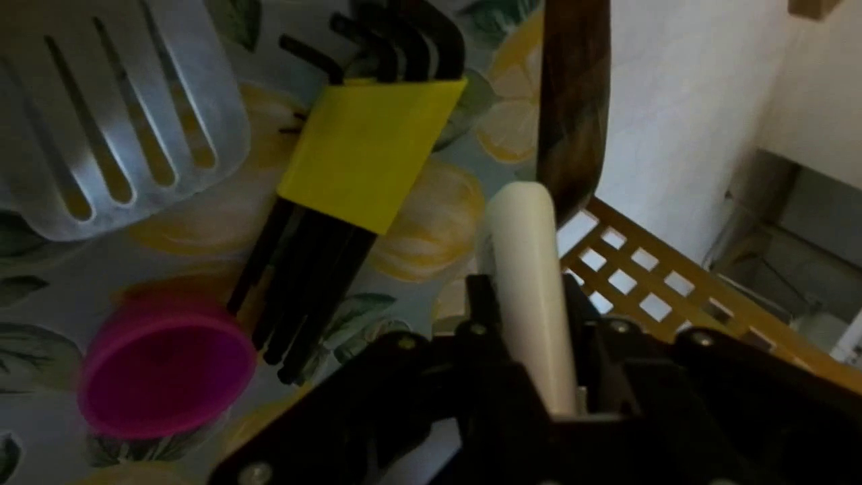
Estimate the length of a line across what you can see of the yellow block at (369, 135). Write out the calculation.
True span ~ 4.8 cm
Edges: (313, 107), (422, 163)
Span in pixels = sqrt((422 - 313)**2 + (163 - 107)**2) = 123 px
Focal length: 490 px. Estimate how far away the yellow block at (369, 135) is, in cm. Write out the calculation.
Depth = focal length * true span / span in pixels = 490 * 4.8 / 123 = 19.1 cm
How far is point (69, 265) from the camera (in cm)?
17.4
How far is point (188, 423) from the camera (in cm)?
20.6
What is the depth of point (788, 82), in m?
2.037
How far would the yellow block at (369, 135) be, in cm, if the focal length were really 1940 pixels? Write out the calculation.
Depth = focal length * true span / span in pixels = 1940 * 4.8 / 123 = 75.7 cm
